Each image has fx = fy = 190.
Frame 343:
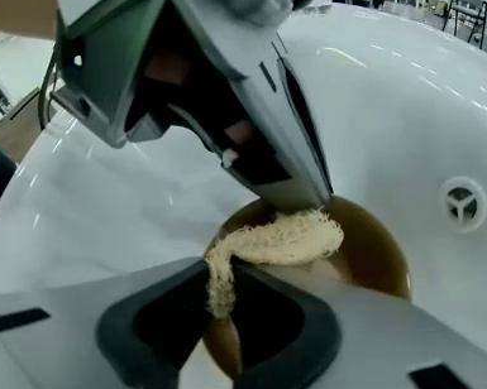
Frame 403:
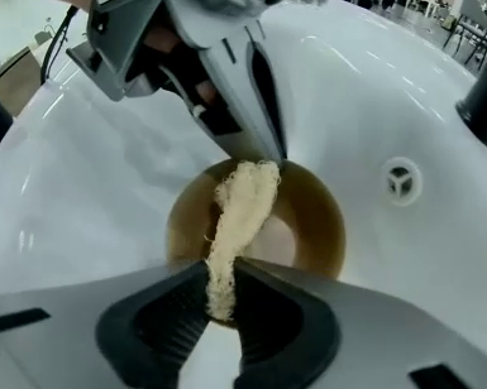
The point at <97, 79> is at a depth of 9.2 centimetres.
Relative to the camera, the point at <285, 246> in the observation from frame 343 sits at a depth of 8.3 centimetres.
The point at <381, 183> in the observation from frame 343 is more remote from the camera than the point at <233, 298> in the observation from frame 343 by 3.8 centimetres.
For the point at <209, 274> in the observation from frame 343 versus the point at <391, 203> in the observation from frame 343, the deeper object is the point at <391, 203> in the observation from frame 343.
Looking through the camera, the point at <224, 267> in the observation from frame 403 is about 10.4 centimetres away.
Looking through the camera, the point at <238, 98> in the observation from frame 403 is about 7.8 centimetres away.
